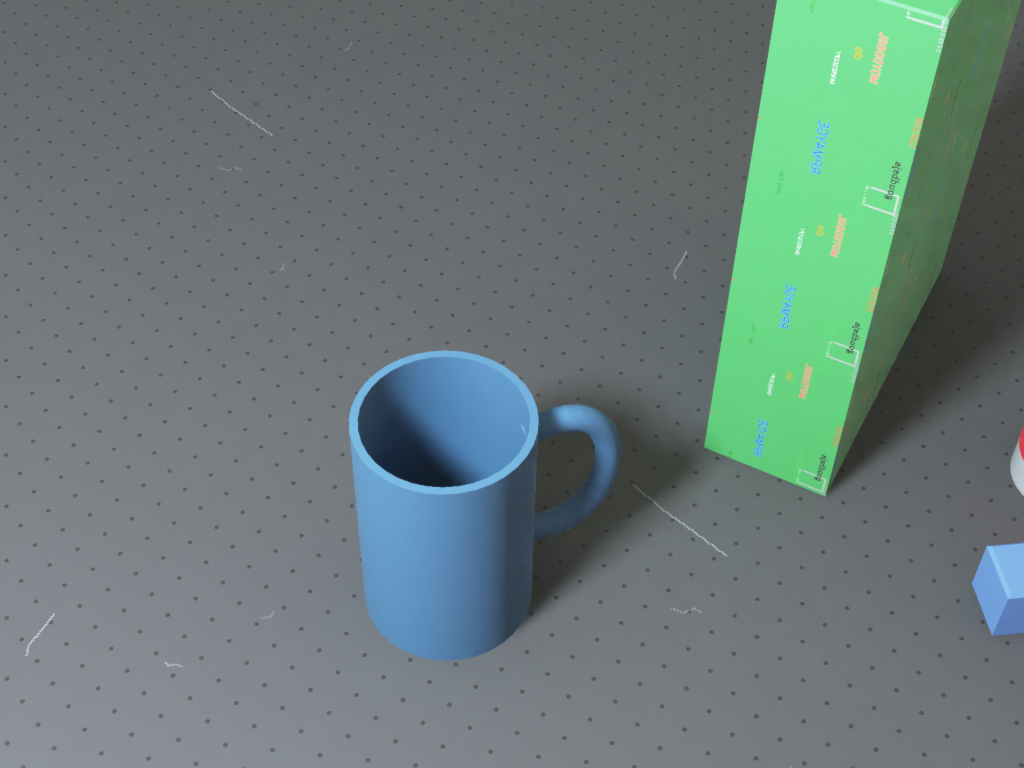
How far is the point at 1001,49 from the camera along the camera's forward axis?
2.096 ft

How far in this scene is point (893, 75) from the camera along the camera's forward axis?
50.7 centimetres

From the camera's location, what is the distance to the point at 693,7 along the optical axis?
891mm

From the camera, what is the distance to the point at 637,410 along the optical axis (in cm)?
69.0

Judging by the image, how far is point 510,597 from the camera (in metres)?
0.591

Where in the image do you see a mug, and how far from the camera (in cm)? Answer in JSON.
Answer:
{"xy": [465, 536], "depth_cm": 54.7}

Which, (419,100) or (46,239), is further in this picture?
(419,100)

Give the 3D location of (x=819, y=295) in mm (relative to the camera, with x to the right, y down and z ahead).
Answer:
(113, -33, 586)

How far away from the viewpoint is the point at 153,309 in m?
0.726

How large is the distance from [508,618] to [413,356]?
0.108 m

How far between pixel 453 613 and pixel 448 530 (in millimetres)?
50

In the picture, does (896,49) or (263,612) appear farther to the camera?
(263,612)

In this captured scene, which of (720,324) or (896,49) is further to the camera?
(720,324)

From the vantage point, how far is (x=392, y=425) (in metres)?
0.586

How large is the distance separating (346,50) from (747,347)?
34.1 cm

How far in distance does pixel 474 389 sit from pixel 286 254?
0.205 meters

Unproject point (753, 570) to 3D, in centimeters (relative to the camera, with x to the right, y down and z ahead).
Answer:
(9.6, 7.4, 63.4)

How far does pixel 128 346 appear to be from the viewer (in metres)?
0.711
